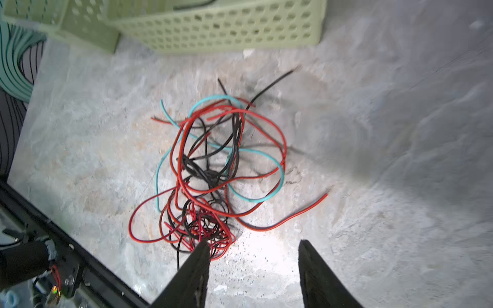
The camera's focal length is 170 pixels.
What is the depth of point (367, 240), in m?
0.192
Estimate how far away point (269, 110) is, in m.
0.237
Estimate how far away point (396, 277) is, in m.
0.182
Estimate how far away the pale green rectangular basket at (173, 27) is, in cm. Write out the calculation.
True span ≈ 28.5 cm
Opposite edges: (113, 26), (322, 26)
Span in the image = 322 − 113 = 209 px
Distance = focal length × true span ÷ span in the image = 170 × 28.5 ÷ 209 = 23.2 cm
